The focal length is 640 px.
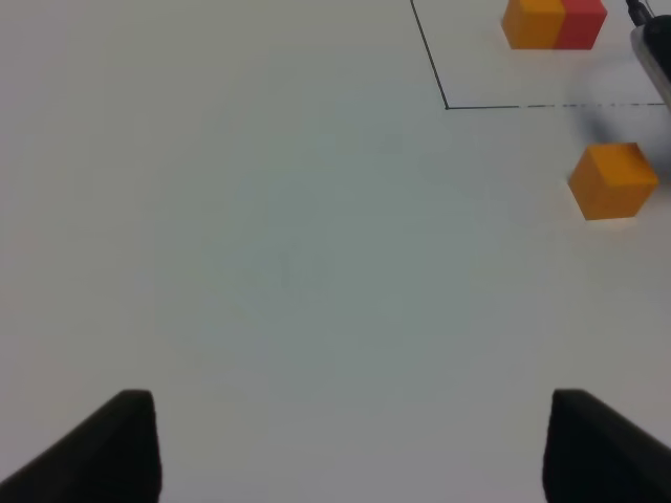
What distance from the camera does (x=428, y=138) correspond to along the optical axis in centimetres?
43.1

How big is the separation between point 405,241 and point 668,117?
23.4cm

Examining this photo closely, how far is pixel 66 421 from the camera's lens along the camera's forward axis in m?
0.286

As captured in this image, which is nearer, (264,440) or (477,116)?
(264,440)

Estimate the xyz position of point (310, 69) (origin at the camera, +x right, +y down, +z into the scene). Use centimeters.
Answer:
(-1.8, -13.4, 48.0)

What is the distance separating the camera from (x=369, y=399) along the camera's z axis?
11.83 inches

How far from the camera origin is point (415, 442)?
0.287 metres

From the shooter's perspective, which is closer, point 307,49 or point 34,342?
point 34,342

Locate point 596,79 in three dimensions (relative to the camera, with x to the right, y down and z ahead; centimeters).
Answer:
(19.7, -12.8, 48.6)

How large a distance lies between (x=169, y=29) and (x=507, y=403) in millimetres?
384

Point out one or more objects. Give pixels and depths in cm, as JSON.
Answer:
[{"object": "orange cube", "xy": [614, 179], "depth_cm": 37.0}]

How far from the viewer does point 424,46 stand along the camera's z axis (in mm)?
508

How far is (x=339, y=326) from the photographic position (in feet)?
1.073

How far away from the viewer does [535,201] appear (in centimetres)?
39.5

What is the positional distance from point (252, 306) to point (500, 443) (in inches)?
5.44

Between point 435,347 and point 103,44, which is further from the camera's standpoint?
point 103,44

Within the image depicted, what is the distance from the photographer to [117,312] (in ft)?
1.072

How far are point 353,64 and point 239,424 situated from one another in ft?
0.986
